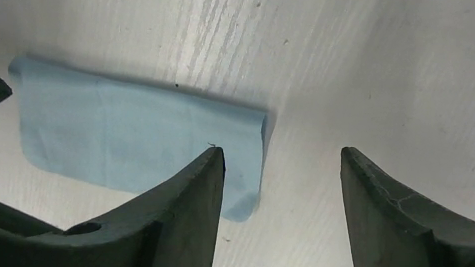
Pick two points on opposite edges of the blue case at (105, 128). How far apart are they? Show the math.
Real span ≈ 14.2 cm
Edge pixels: (18, 105), (262, 169)
Apparent span = √((262 − 18)² + (169 − 105)²) = 252 px
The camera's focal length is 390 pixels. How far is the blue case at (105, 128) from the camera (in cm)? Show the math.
Distance = focal length × real span ÷ apparent span = 390 × 14.2 ÷ 252 = 22.0 cm
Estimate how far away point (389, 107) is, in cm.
18.1
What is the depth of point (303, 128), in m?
0.191
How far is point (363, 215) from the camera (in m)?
0.106
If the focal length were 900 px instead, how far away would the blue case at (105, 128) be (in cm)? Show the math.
Distance = focal length × real span ÷ apparent span = 900 × 14.2 ÷ 252 = 50.7 cm
